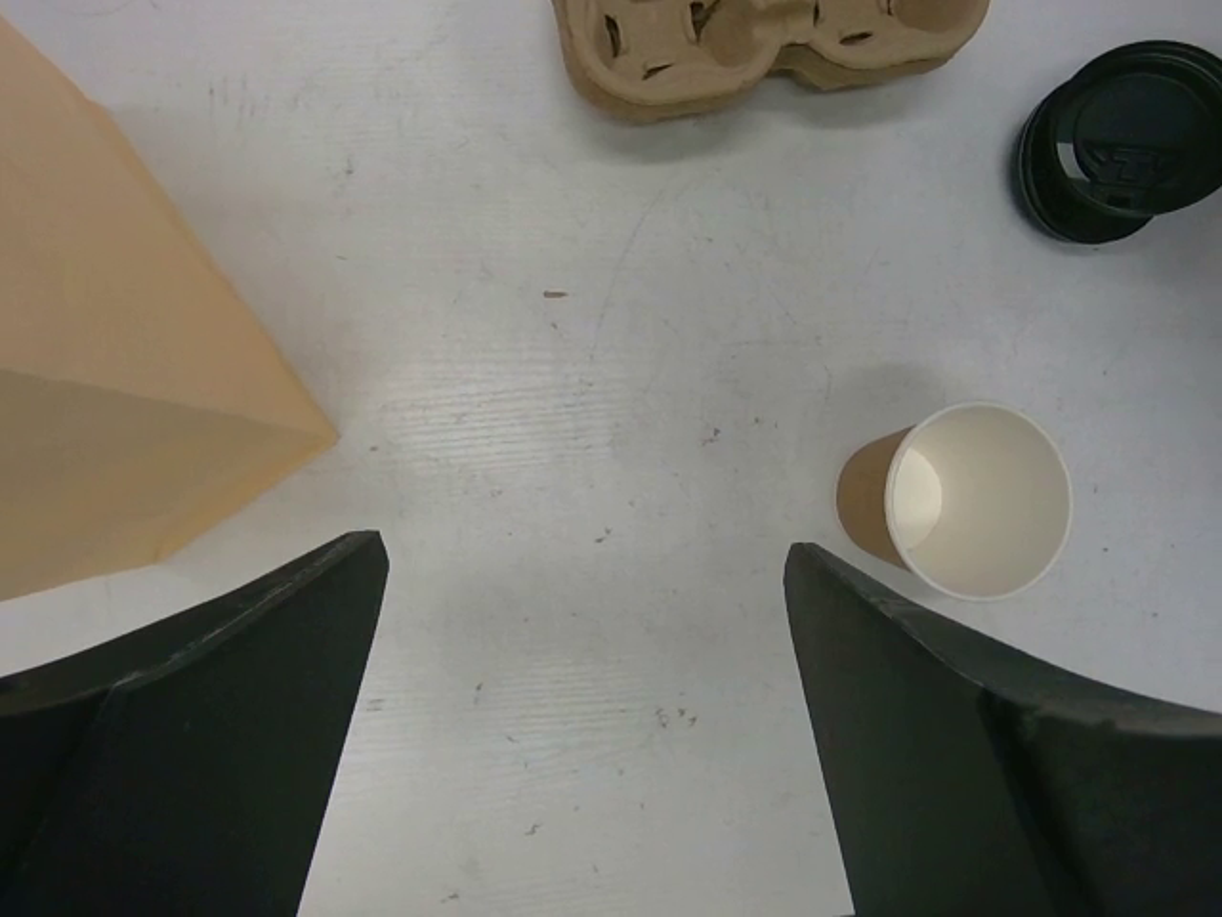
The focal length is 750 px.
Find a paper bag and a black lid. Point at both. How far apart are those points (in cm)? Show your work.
Paper bag: at (155, 409), depth: about 20.6 cm
Black lid: at (1121, 148), depth: about 39.8 cm
Offset across the image: about 43.0 cm
Depth offset = 39.8 - 20.6 = 19.2 cm
Distance = sqrt(offset across the image^2 + depth offset^2) = sqrt(43.0^2 + 19.2^2) = 47.1 cm
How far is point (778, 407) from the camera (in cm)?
41.1
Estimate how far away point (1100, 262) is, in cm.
43.5
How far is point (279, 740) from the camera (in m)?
0.105
